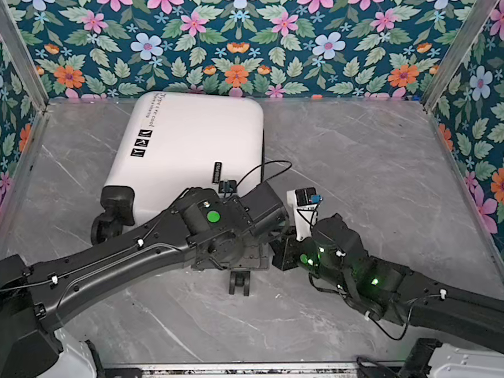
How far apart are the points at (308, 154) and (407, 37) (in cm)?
41.5
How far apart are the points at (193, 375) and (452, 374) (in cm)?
44.7
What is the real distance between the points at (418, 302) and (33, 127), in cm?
108.5
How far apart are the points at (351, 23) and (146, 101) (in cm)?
57.0
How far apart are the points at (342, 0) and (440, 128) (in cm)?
51.4
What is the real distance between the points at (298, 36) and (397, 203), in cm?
49.9
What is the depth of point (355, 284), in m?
0.616
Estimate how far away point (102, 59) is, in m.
1.141
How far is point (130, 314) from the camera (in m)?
0.844
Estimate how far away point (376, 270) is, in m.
0.638
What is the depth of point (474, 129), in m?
1.064
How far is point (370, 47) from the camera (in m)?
1.119
